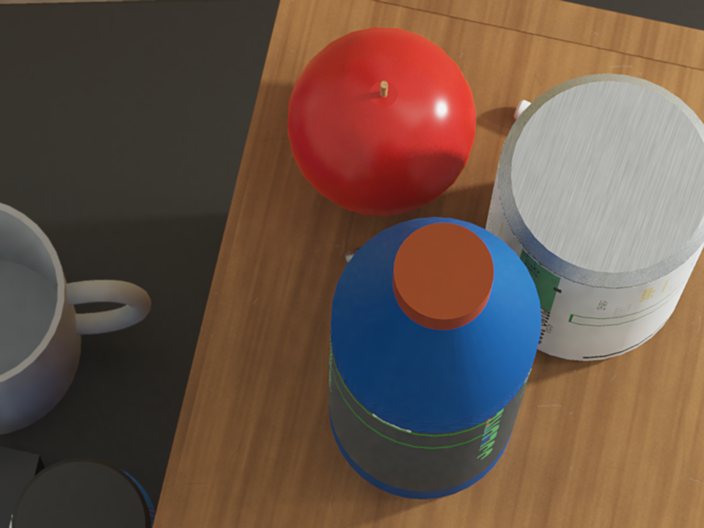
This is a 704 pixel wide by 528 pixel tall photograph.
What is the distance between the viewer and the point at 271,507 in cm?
104.9

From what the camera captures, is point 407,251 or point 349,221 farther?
point 349,221

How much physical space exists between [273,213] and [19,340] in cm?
36.7

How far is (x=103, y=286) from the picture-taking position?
1.340 meters

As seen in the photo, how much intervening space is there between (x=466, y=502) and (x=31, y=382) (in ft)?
1.148

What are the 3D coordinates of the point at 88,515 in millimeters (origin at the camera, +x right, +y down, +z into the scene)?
(-115, 110, 1285)

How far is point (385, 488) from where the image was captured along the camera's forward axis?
1045 millimetres

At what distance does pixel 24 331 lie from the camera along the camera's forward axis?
1.417 metres

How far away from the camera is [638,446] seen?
1.057 meters

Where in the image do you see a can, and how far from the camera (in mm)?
[603,210], 965 mm

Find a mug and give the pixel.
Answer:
(34, 315)

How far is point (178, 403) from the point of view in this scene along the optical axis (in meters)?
1.413

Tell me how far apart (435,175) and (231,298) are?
0.301 feet

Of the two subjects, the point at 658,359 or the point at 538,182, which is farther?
the point at 658,359

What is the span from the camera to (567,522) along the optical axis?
3.442ft

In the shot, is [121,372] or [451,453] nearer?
[451,453]

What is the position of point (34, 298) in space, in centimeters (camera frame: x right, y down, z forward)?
(-15.3, 1.6, 142.2)

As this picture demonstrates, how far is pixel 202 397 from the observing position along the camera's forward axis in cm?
106.0

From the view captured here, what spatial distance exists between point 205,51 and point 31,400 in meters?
0.206
